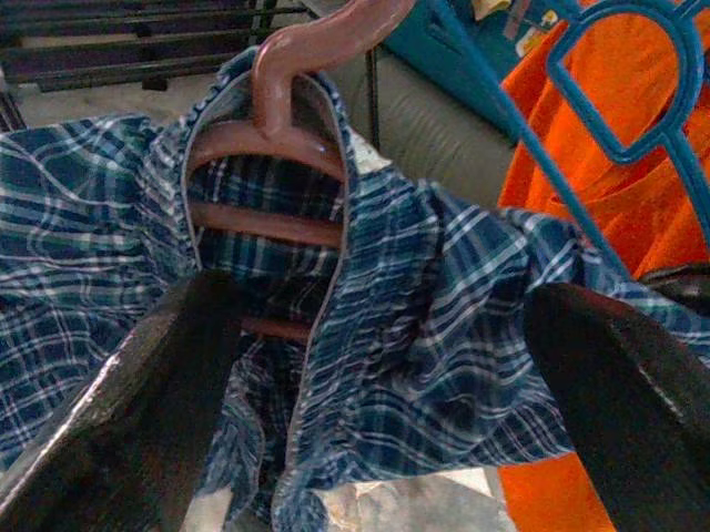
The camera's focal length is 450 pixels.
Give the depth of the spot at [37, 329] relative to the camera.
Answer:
That's 13.6cm.
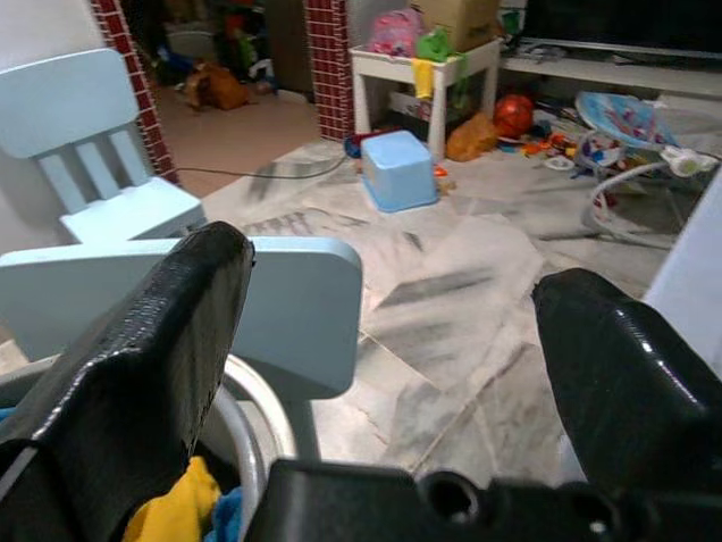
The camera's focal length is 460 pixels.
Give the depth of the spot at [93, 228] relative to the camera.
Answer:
That's 109.5cm.
